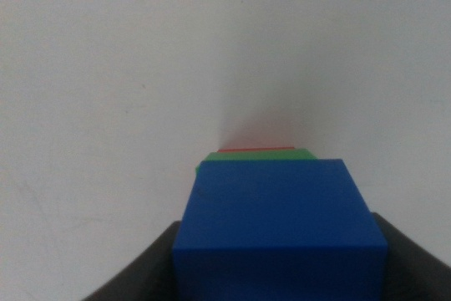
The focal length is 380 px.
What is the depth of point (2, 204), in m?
0.25
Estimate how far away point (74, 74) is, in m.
0.24
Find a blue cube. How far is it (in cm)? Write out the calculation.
Position in the image: (281, 241)
Opposite edges: (179, 230), (379, 230)
Apparent size = 379 − 179 = 200 px
Actual size ≈ 5.6 cm
Distance from the camera = focal length × actual size ÷ apparent size = 380 × 5.6 ÷ 200 = 10.6 cm
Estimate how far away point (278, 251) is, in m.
0.10
